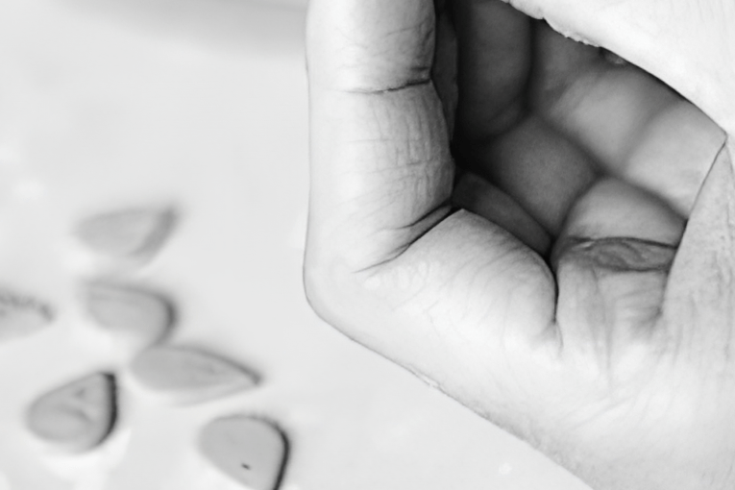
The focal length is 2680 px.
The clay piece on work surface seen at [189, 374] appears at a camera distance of 0.47 m.
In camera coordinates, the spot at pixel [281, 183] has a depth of 0.50 m.
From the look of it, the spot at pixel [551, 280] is 0.43 m from the camera.
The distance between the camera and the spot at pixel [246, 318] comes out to 0.48 m.
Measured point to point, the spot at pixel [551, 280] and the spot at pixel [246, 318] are 0.07 m apart.
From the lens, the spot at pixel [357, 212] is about 0.42 m away.
